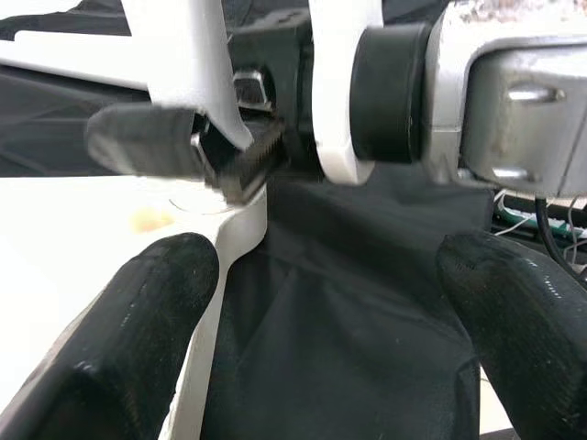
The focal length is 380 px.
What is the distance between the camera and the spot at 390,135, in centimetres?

11.1 centimetres

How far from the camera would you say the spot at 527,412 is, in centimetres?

6.5 centimetres

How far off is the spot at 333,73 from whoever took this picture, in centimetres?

10.7 centimetres

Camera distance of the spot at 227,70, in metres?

0.122 metres

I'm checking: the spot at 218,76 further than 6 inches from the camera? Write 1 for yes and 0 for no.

0

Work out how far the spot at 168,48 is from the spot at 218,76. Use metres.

0.019 metres

